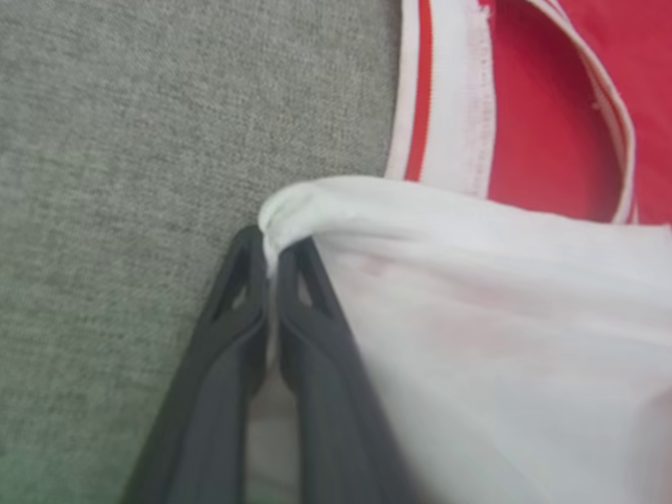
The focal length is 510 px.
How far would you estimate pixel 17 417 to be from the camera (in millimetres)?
80

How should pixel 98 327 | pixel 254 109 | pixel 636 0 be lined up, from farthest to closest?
pixel 636 0 > pixel 254 109 > pixel 98 327

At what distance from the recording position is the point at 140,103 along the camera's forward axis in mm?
101

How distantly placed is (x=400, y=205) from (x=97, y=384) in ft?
0.22

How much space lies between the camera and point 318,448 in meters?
0.07

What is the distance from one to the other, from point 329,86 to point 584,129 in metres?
0.07

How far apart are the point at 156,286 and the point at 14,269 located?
0.02m

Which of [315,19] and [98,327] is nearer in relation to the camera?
[98,327]

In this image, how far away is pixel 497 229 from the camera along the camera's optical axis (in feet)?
0.36

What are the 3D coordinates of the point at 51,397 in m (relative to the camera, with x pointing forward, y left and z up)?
(0.083, 0.047, -0.024)

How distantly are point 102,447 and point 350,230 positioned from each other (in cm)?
5.8

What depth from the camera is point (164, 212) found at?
0.10 metres

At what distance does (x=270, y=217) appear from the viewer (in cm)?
9.9

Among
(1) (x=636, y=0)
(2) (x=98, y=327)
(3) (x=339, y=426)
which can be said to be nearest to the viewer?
(3) (x=339, y=426)

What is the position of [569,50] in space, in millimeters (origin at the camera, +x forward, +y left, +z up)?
(146, -66, 58)

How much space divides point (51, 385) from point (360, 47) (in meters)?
0.10

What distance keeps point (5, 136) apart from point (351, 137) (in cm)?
7.2

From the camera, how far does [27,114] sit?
92mm

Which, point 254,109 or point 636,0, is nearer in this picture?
point 254,109

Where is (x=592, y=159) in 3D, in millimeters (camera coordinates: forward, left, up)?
(140, -68, 25)

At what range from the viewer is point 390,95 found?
0.13 m

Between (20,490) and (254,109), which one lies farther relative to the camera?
(254,109)

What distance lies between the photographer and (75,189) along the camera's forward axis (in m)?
0.09
